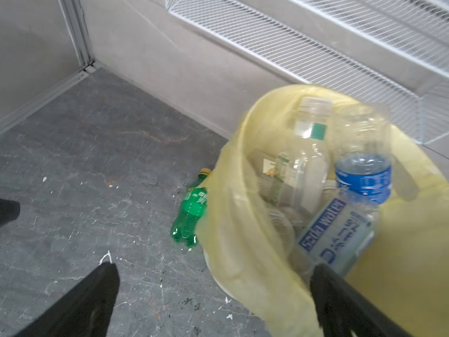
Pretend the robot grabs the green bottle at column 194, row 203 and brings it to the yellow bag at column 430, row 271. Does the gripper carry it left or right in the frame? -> right
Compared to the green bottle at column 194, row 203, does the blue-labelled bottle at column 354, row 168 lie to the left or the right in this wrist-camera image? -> right
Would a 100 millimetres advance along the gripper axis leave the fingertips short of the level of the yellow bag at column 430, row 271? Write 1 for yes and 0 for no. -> 0
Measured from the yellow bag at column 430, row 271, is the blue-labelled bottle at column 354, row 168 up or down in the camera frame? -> up
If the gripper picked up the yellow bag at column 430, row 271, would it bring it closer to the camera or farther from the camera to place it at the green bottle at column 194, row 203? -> farther
